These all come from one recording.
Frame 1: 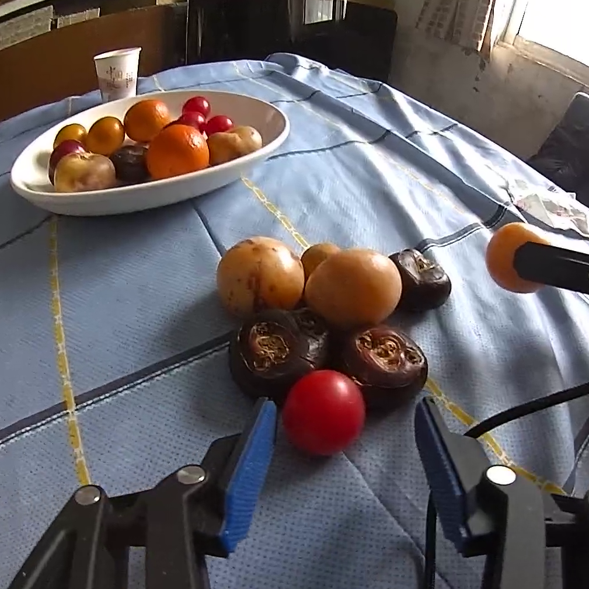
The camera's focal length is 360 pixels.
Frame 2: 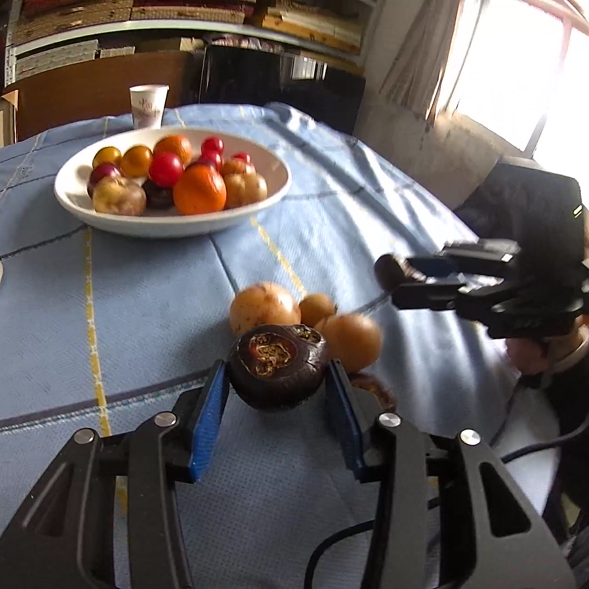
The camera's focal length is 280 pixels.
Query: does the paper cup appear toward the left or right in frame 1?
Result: Left.
